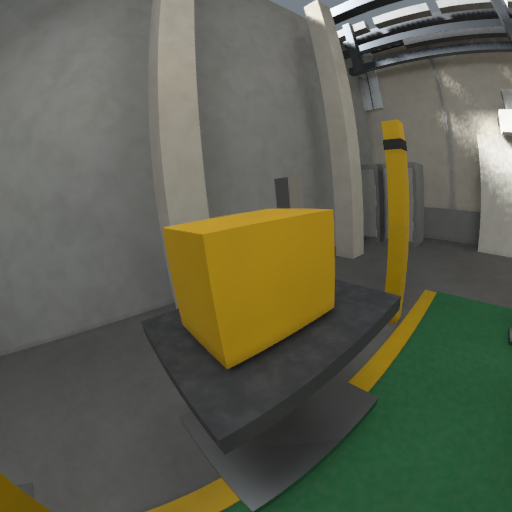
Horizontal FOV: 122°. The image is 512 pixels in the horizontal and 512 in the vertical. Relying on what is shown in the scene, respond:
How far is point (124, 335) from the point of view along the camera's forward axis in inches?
70.07

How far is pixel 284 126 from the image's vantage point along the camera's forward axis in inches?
115.54

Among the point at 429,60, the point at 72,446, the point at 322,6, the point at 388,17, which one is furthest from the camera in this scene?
the point at 429,60

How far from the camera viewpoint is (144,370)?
135.3cm

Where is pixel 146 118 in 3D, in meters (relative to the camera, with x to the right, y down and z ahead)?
(-1.054, -1.324, 1.895)

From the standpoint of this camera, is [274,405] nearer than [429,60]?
Yes

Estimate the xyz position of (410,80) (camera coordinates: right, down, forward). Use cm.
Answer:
(307.2, -349.0, 318.8)

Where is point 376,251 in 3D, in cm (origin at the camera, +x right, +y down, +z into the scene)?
(187.2, -7.0, 342.7)

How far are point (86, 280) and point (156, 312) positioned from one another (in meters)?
0.756

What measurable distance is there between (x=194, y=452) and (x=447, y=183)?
16.849ft

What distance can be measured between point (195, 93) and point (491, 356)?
2.806 meters

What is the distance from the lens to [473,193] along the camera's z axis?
2.987m

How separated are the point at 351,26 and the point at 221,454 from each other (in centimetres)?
593.4

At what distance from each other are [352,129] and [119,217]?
307.4 cm

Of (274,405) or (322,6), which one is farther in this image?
(322,6)

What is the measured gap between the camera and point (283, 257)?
48.7 centimetres

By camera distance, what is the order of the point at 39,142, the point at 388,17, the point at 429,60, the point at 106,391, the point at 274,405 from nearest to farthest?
the point at 274,405, the point at 106,391, the point at 39,142, the point at 388,17, the point at 429,60

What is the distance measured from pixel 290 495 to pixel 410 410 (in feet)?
2.239

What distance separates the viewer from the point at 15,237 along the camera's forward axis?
52.33 inches

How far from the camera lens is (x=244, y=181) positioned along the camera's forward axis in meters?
2.700

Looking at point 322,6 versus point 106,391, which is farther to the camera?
point 322,6

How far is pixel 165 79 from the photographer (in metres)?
1.364

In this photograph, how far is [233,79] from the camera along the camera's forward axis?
2.353 metres
